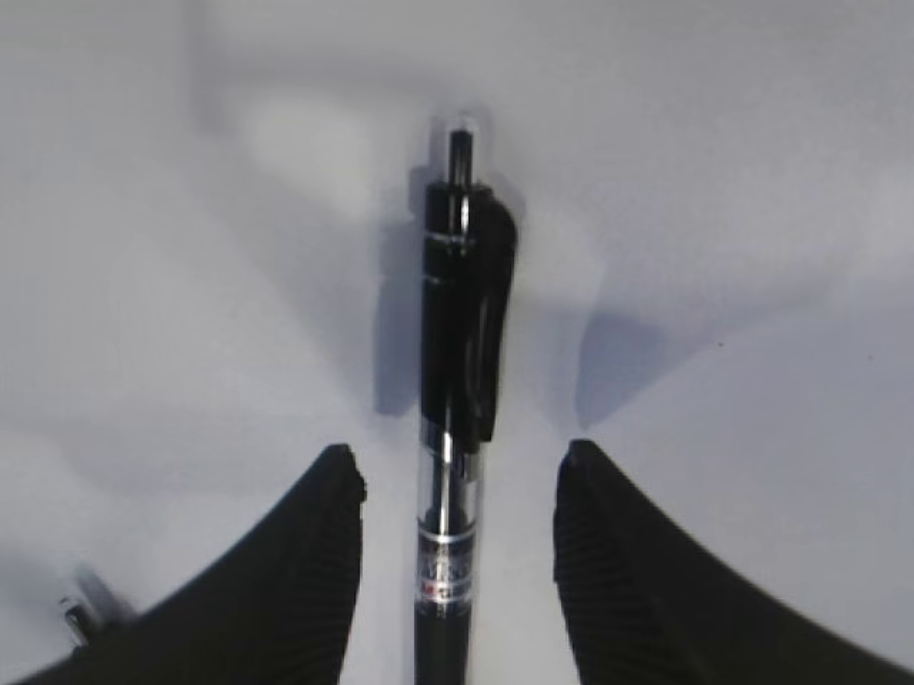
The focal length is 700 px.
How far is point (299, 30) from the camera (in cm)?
11.6
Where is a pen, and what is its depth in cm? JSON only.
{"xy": [460, 328], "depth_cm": 12.2}
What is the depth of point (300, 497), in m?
0.095
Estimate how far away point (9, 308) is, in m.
0.137
